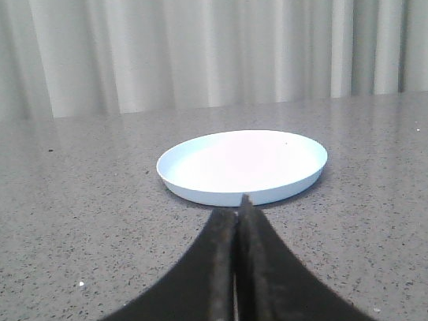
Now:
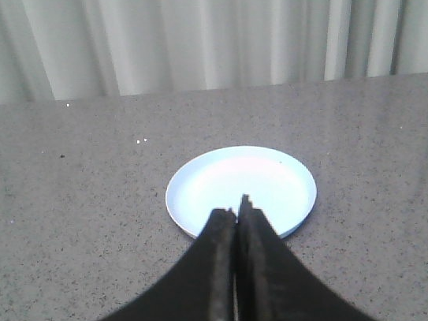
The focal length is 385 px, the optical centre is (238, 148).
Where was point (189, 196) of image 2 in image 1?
[184, 172]
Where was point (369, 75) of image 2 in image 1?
[376, 93]
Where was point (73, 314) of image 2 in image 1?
[30, 263]
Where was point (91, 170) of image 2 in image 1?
[79, 159]
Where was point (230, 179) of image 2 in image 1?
[231, 159]
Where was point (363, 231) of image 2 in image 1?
[386, 191]
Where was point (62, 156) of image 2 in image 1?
[51, 151]
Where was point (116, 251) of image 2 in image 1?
[94, 213]
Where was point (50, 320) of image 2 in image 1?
[0, 269]
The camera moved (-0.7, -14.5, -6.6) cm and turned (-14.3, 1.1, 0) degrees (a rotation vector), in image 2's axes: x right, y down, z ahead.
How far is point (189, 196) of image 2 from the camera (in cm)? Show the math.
Match in image 1: (184, 172)
Lens distortion: small
With the camera's turn undone = (184, 172) rotated by (14.3, -1.1, 0) degrees = (175, 75)
Shift in y = 75 − 196 = -121 px
Pixels from centre = 75 − 148 = -73 px
Depth = (focal length × move down − pixels from centre × move ahead) / shift = (385 × (-14.5) − (-73) × (-6.6)) / (-121) = (-5582.5 − 481.8) / (-121) = -6064.3 / (-121) = 50.1 cm
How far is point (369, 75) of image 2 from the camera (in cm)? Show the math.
Match in image 1: (376, 93)
Lens distortion: small
With the camera's turn undone = (376, 93) rotated by (14.3, -1.1, 0) degrees = (377, -10)
Shift in y = -10 − 75 = -85 px
Pixels from centre = -10 − 148 = -158 px
Depth = (focal length × move down − pixels from centre × move ahead) / shift = (385 × (-14.5) − (-158) × (-6.6)) / (-85) = (-5582.5 − 1042.8) / (-85) = -6625.3 / (-85) = 77.9 cm
